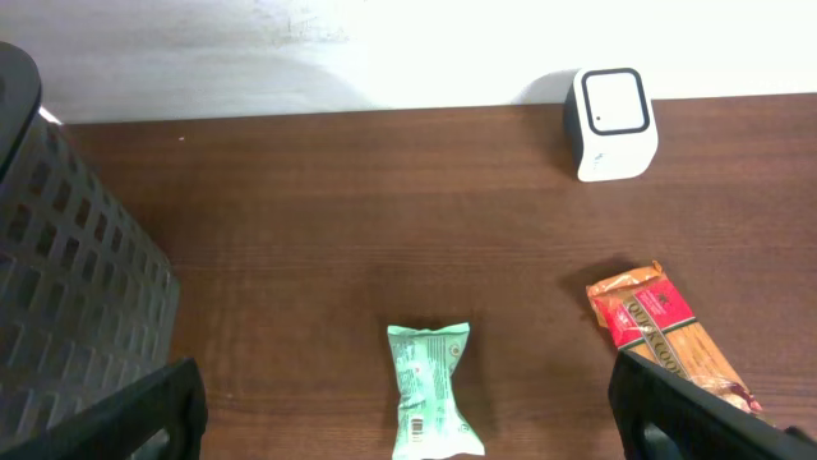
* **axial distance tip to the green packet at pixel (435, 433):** 0.191 m
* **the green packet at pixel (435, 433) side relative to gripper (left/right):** right
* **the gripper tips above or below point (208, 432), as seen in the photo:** above
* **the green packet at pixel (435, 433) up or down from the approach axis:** down
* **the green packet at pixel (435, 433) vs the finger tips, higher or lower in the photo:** lower
